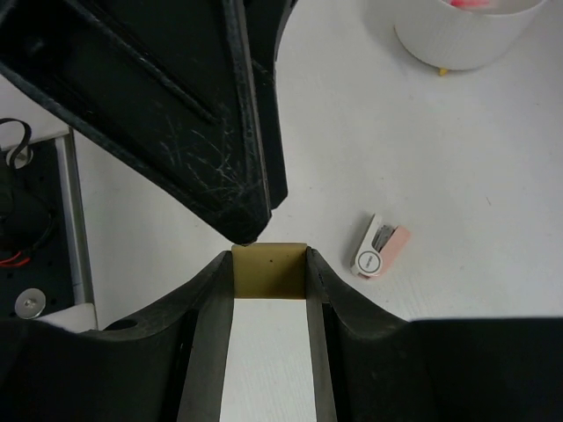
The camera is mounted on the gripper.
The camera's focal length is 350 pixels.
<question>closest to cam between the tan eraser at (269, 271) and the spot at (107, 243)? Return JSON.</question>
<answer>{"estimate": "tan eraser at (269, 271)"}</answer>
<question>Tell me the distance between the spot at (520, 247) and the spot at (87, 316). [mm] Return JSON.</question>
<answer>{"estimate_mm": 441}</answer>
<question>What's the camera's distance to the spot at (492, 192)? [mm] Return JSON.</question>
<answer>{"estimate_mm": 372}</answer>
